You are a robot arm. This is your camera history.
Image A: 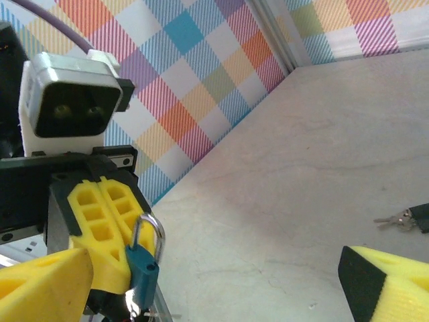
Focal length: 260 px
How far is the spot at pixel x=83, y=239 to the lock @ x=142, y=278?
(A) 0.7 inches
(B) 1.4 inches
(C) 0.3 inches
(B)
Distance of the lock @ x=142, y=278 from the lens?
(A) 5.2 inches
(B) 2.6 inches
(A)
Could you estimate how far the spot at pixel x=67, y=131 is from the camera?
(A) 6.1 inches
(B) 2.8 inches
(A)
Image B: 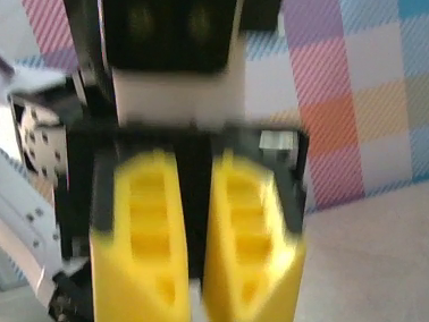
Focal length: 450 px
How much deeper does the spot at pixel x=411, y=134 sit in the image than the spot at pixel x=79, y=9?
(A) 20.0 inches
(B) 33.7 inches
(A)
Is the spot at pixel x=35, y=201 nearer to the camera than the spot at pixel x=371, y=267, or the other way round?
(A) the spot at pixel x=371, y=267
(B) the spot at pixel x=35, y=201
(B)
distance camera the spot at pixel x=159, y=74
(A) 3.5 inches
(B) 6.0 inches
(B)
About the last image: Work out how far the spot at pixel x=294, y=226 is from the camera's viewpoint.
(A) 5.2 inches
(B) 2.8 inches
(A)
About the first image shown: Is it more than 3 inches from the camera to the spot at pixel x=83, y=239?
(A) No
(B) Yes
(B)
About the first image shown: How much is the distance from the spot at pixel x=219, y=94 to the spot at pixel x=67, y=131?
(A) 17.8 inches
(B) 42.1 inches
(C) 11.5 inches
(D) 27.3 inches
(D)
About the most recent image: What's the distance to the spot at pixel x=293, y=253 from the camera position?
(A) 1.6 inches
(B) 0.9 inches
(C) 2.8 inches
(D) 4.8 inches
(D)
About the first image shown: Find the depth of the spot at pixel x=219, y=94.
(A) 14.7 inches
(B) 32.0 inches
(B)
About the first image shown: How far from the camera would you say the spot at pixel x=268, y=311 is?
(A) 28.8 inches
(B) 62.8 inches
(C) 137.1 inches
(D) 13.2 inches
(D)
